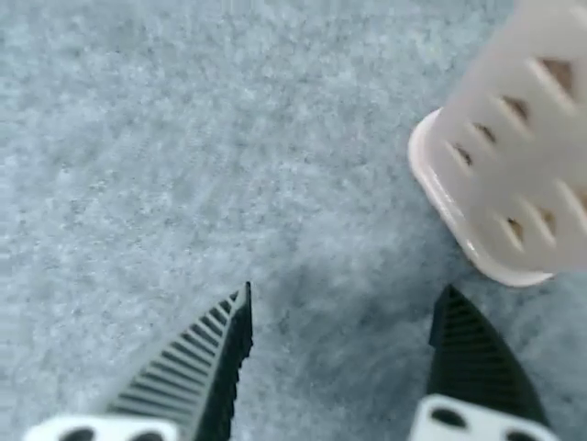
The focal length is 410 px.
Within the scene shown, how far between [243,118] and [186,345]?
83 millimetres

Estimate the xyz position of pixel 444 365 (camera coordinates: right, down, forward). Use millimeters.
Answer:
(32, 30, 87)

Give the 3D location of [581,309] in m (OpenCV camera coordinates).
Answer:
(0.094, 0.028, 0.135)

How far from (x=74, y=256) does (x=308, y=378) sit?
8.7 cm

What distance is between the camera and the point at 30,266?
0.139 m

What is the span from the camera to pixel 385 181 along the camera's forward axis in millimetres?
143

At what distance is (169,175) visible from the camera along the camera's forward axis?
14.3 centimetres

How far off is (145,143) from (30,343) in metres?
0.075

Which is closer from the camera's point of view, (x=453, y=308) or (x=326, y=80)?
(x=453, y=308)

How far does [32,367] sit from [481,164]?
150mm

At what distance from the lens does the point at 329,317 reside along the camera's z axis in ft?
0.445

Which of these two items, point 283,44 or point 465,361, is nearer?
point 465,361

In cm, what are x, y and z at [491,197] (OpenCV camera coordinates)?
(5.6, -0.7, 11.7)

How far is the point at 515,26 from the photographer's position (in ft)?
0.271

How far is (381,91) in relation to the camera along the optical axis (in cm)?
14.8

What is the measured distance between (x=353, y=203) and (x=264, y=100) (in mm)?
48

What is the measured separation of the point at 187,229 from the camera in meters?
0.141

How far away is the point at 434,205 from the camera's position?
5.56 inches

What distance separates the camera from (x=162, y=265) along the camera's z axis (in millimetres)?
139

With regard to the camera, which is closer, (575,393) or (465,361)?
(465,361)
